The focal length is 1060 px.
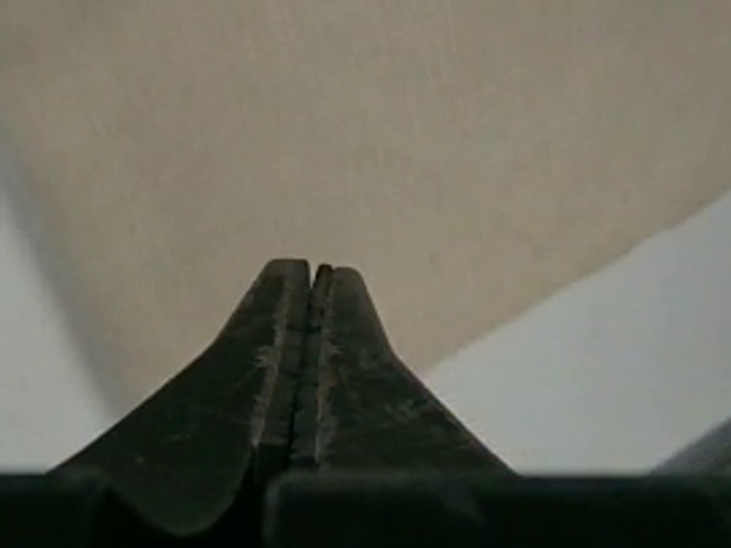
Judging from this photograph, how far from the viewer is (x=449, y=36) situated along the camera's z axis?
0.843ft

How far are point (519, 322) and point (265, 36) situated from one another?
0.430ft

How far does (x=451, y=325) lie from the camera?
303 mm

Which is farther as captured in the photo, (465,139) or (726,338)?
(726,338)

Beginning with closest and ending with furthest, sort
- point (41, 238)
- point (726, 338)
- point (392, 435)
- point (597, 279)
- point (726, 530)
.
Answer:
point (726, 530) < point (392, 435) < point (41, 238) < point (597, 279) < point (726, 338)

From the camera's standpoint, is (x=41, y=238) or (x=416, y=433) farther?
(x=41, y=238)

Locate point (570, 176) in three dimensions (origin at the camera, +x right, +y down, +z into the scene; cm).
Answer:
(5.9, -2.8, 30.2)

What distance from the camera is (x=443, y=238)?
0.285m

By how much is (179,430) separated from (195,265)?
0.163m

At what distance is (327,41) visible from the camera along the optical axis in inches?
9.45

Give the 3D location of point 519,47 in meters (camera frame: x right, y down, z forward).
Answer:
(0.040, -0.059, 0.271)

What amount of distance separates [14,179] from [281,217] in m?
0.065

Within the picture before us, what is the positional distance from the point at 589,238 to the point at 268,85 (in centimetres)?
12.4

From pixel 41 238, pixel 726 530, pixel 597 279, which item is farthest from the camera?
pixel 597 279

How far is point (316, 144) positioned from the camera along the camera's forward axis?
0.250 m

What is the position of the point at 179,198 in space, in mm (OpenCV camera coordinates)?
(-42, -17, 238)

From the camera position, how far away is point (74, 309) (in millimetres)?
238

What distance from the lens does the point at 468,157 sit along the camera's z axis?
0.278 metres

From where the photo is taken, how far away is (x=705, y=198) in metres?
0.340

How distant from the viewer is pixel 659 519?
34 mm

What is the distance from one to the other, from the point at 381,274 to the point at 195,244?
56mm
